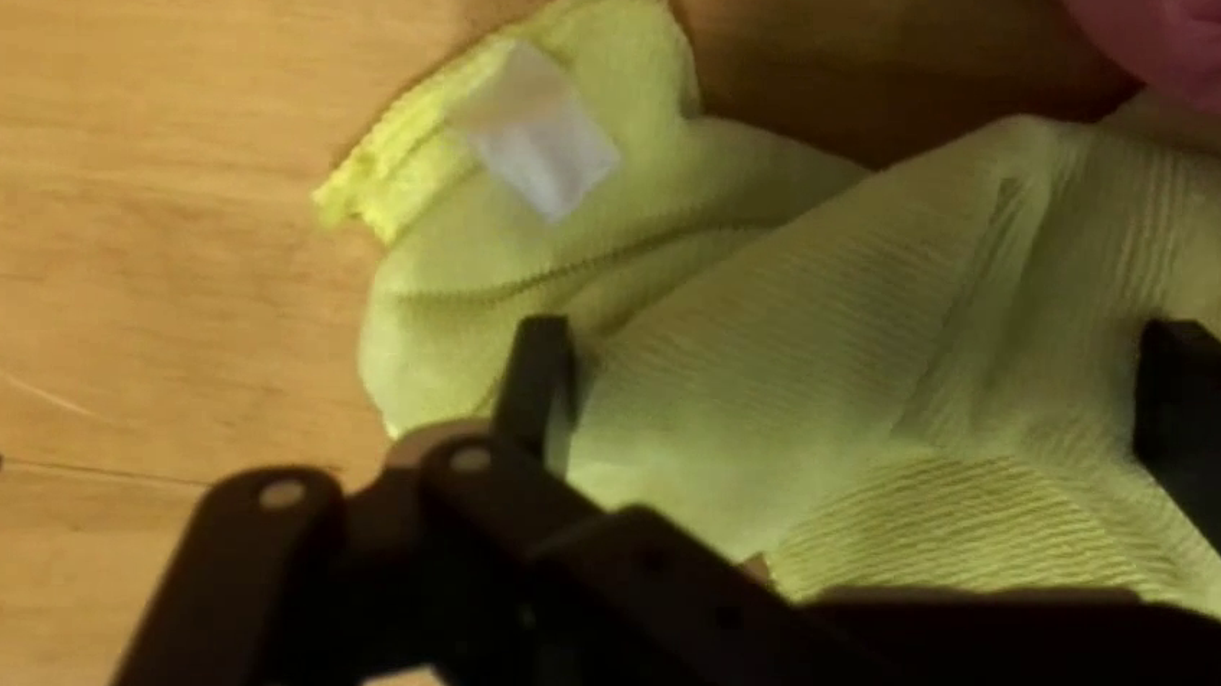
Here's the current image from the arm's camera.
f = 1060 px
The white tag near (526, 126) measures 2.5 cm across.
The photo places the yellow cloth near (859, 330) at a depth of 15.8 cm.
